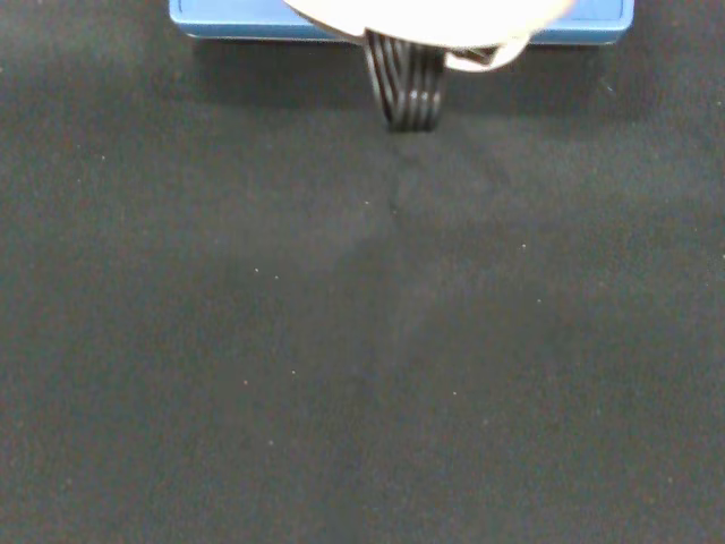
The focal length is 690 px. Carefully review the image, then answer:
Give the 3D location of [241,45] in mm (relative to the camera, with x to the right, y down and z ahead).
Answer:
(-47, -87, 266)

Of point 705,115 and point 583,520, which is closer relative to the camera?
point 583,520

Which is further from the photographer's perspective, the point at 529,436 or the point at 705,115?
the point at 705,115

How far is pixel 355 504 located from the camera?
211mm

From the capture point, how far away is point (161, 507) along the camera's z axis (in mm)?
212

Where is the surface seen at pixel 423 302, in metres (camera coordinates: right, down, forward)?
(0.019, 0.010, 0.232)

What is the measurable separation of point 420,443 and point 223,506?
0.206 ft

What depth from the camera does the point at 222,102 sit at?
0.847ft

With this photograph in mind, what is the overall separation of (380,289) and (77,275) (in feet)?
0.34

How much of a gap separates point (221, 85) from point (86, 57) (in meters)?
0.05

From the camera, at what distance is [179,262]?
0.782ft

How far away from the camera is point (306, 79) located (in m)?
0.26

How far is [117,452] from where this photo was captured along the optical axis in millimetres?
217

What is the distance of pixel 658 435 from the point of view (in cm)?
21.5

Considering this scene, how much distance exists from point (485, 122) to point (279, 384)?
0.12m

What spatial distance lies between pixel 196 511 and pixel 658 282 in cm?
16.5

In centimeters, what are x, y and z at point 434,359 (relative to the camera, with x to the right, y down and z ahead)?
(2.2, 2.8, 22.5)

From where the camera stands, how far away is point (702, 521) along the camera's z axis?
0.678 ft

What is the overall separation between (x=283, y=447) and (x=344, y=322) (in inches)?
1.74

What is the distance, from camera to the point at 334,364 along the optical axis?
0.23 m
